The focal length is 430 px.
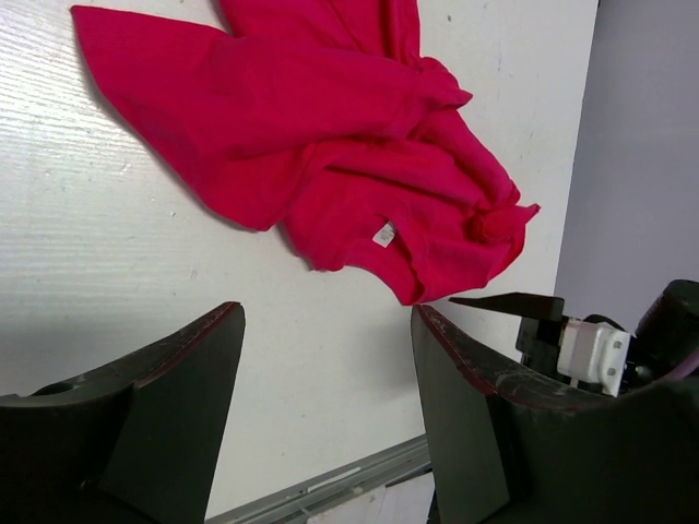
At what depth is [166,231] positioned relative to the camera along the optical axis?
29.0 cm

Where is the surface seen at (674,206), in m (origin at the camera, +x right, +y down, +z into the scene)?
(0.533, -0.095, 0.679)

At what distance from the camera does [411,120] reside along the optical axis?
0.335 m

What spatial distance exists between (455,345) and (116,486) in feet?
0.244

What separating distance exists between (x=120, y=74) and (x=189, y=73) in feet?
0.136

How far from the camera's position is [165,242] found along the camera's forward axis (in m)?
0.291

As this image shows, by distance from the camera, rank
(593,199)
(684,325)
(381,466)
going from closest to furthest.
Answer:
(684,325)
(381,466)
(593,199)

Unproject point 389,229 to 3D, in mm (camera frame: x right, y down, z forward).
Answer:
(47, -35, 420)

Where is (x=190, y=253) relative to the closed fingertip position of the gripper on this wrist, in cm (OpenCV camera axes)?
(-10.2, -2.6, 15.4)

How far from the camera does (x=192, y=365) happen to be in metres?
0.102

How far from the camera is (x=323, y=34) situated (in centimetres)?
33.3

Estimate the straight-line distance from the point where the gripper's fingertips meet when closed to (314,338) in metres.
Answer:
0.249

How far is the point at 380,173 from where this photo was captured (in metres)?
0.356

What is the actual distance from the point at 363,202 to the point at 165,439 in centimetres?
30.1

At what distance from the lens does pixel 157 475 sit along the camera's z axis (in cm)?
8.4

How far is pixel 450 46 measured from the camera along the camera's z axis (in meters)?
0.460

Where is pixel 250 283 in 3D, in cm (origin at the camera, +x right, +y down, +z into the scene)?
(-7.2, 1.4, 33.9)

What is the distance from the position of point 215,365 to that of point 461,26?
482 mm

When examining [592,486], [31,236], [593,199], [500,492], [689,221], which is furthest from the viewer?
[593,199]

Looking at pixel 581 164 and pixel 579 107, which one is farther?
pixel 581 164

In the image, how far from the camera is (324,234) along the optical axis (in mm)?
349

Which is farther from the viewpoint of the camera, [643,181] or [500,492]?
[643,181]

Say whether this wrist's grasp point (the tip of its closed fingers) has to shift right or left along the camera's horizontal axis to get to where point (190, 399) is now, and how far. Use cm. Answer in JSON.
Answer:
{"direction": "left", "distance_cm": 3.0}

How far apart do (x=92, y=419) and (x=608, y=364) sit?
0.335 meters

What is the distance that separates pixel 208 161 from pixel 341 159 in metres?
0.103

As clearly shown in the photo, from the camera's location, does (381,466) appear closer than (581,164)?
Yes

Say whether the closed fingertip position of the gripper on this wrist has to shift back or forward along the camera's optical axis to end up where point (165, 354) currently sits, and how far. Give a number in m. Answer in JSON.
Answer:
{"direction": "back", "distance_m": 0.053}
